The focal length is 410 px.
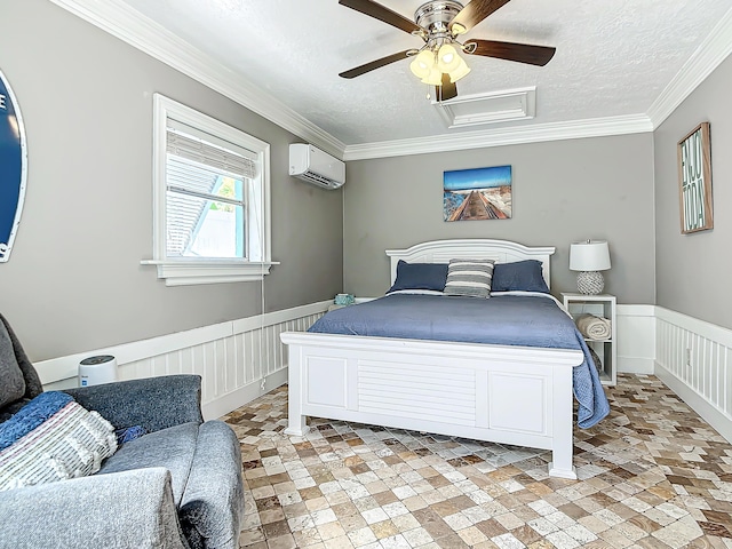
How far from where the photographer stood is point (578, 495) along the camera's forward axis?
1.85 m

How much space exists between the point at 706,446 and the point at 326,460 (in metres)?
2.15

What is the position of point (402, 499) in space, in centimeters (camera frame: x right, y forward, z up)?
(16, 184, -101)

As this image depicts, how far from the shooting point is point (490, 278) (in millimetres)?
3746

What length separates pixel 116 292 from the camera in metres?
2.15

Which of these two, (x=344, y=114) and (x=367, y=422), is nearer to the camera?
(x=367, y=422)

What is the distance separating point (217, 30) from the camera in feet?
7.63

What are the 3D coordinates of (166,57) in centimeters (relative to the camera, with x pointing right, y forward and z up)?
(-119, 243, 129)

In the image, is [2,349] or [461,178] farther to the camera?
[461,178]

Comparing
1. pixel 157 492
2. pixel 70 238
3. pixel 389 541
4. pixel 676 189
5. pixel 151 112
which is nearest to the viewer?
pixel 157 492

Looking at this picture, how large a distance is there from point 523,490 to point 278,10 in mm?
2694

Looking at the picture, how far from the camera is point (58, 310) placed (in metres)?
1.88

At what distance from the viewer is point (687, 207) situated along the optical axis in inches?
117

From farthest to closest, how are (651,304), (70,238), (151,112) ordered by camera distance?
(651,304) > (151,112) > (70,238)

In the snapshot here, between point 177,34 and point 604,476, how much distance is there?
3316 millimetres

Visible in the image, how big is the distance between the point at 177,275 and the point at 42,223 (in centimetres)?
78

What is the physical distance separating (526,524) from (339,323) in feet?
4.67

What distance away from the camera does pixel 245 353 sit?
3146mm

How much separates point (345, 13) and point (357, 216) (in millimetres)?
2716

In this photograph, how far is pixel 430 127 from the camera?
13.4ft

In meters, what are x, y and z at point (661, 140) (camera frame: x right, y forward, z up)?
(2.59, 3.57, 1.18)

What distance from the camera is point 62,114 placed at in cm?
189
